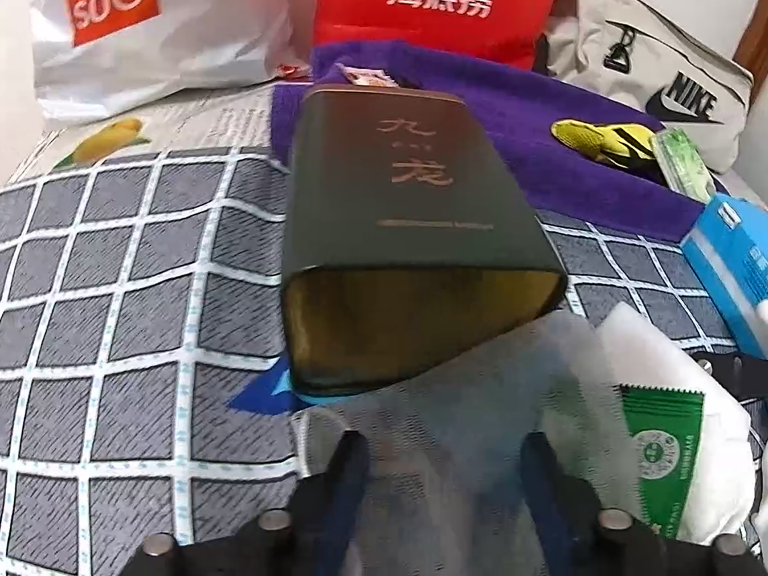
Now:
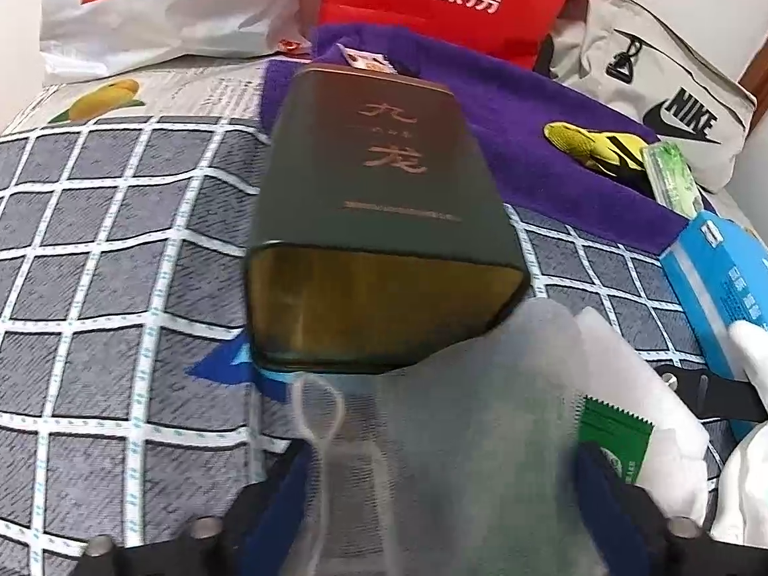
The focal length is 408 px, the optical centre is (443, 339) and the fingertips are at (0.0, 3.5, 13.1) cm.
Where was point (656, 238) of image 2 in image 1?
[674, 225]
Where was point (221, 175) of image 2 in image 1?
[239, 205]
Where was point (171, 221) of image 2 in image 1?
[194, 255]
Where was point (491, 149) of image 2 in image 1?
[509, 155]
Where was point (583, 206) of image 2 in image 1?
[599, 201]
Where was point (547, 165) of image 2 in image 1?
[560, 164]
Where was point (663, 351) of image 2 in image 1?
[695, 338]
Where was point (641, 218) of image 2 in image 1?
[658, 207]
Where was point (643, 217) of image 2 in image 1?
[660, 206]
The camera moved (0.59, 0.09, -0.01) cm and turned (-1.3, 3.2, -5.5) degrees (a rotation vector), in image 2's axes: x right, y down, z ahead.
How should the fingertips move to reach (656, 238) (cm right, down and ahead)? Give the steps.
Same point in image 1: (674, 225)
Lens distortion: too large to triangulate
Depth ~ 25.0 cm
Right of the camera ~ 14.8 cm
Down from the camera ~ -7.0 cm
From the fingertips = (right, down, depth) - fingertips = (14.8, -7.0, 25.0) - (0.0, 3.5, 13.1) = (14.8, -10.5, 11.9) cm
Would the fingertips close on that exact spot? no
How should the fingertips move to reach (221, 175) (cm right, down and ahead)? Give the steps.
Same point in image 1: (239, 205)
Lens distortion: too large to triangulate
Depth ~ 15.6 cm
Right of the camera ~ -10.2 cm
Down from the camera ~ -7.5 cm
From the fingertips = (right, down, depth) - fingertips = (-10.2, -7.5, 15.6) - (0.0, 3.5, 13.1) = (-10.2, -11.0, 2.5) cm
Would the fingertips close on that exact spot? no
